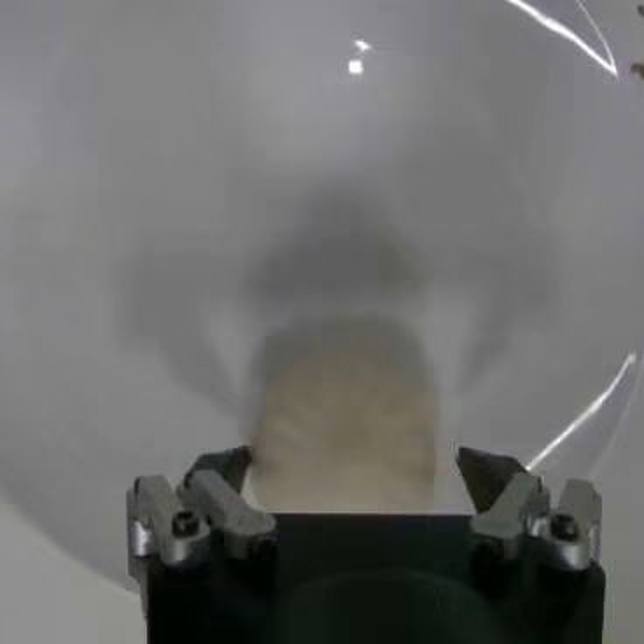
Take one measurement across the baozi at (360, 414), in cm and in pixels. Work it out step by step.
True size ≈ 8.0 cm
Edges: (259, 414), (436, 414)
Size in pixels = 436 - 259 = 177 px
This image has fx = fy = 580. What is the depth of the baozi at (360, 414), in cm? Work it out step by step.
Depth = focal length · true size / size in pixels = 580 · 8.0 / 177 = 26.2 cm
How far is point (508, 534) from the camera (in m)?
0.147
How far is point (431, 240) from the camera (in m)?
0.265
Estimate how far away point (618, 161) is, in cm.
27.1
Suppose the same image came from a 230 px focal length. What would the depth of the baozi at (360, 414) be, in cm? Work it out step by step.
Depth = focal length · true size / size in pixels = 230 · 8.0 / 177 = 10.4 cm
